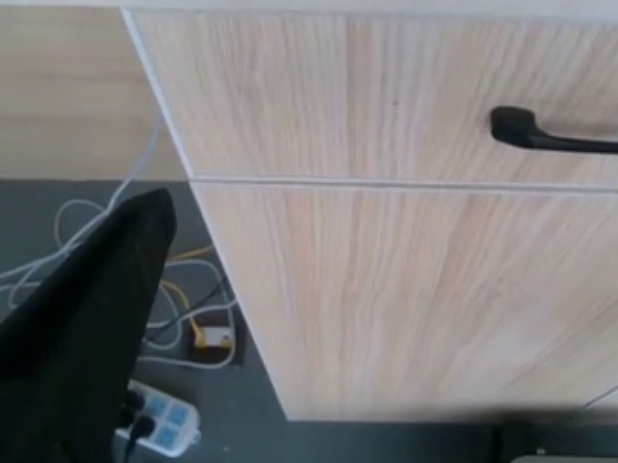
- Along the viewing direction, how far away is pixel 413,255?
A. 42.9 cm
B. 24.0 cm
C. 13.4 cm
- A. 42.9 cm
- Tell me the distance between the camera and pixel 130,68.
A. 172.7 cm
B. 48.2 cm
C. 91.2 cm
- C. 91.2 cm
- Compare pixel 585,185 with pixel 477,241: which one is closer to the camera?
A. pixel 585,185
B. pixel 477,241
- A. pixel 585,185
- If I'm looking through this camera, how far away is pixel 228,55?
A. 13.0 cm
B. 6.4 cm
C. 26.5 cm
D. 54.2 cm
- C. 26.5 cm
- What's the distance to pixel 417,17 from the camera position?
A. 82.0 cm
B. 24.0 cm
C. 36.1 cm
D. 54.4 cm
- B. 24.0 cm
- Give the 3D distance separating pixel 485,108 and pixel 417,17.
A. 6.6 cm
B. 12.1 cm
- A. 6.6 cm
- Find the depth of pixel 485,108.
A. 14.0 cm
B. 58.5 cm
C. 28.6 cm
D. 119.8 cm
- C. 28.6 cm
